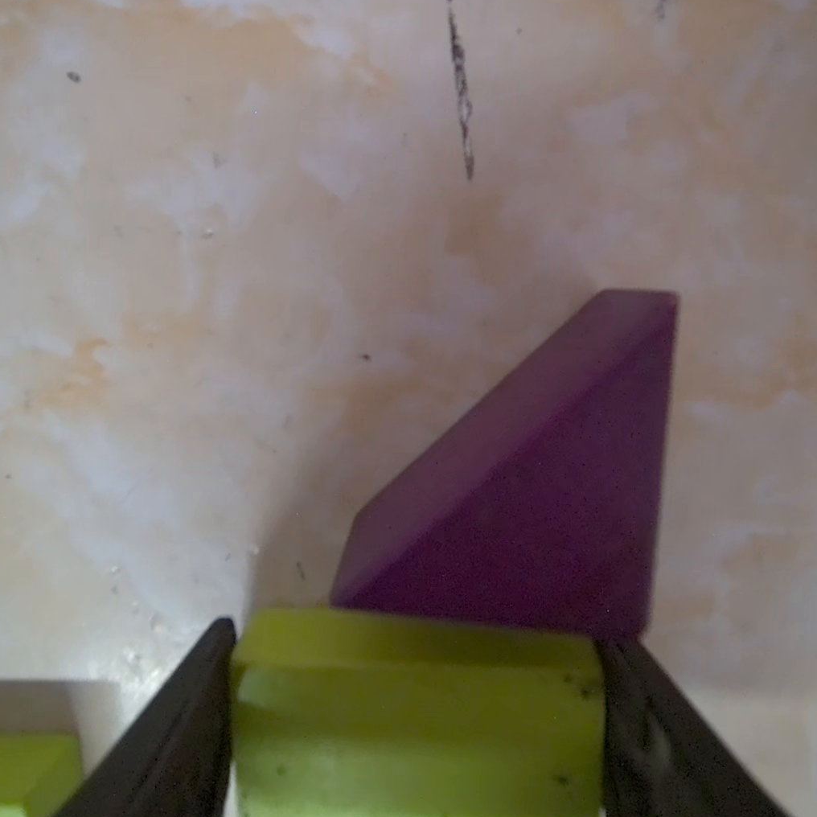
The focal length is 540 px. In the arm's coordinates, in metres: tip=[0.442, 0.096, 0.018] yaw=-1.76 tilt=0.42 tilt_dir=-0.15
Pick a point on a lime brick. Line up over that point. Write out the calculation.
Lime brick: pixel (415, 734)
Going straight down, the gripper lands at: (399, 658)
Gap right in the picture: about 0.003 m
Gap up in the picture: about -0.006 m
Picture right, in the arm's axes = (cos(yaw), sin(yaw)) = (cos(-1.76), sin(-1.76)) = (-0.188, -0.982)
Picture up, in the arm's axes = (-sin(yaw), cos(yaw)) = (0.982, -0.188)
Move = gap right * picture right + gap up * picture up = 0.003 * (-0.188, -0.982) + (-0.006) * (0.982, -0.188) = (-0.006, -0.002) m
New position = tip + move = (0.442, 0.096) + (-0.006, -0.002) = (0.436, 0.094) m
Length of the move = sqrt((-0.006)^2 + (-0.002)^2) = 0.006 m
Lined up already (within 0.02 m)? 0.006 < 0.02, so yes
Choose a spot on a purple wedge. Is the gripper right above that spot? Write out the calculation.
Purple wedge: pixel (532, 494)
Going straight down, the gripper lands at: (399, 658)
Gap right in the picture: about 0.018 m
Gap up in the picture: about 0.035 m
Picture right, in the arm's axes = (cos(yaw), sin(yaw)) = (cos(-1.76), sin(-1.76)) = (-0.188, -0.982)
Picture up, in the arm's axes = (-sin(yaw), cos(yaw)) = (0.982, -0.188)
Move = gap right * picture right + gap up * picture up = 0.018 * (-0.188, -0.982) + 0.035 * (0.982, -0.188) = (0.031, -0.024) m
New position = tip + move = (0.442, 0.096) + (0.031, -0.024) = (0.473, 0.072) m
Length of the move = sqrt(0.031^2 + (-0.024)^2) = 0.039 m
Lined up (within 0.02 m)? 0.039 >= 0.02, so no
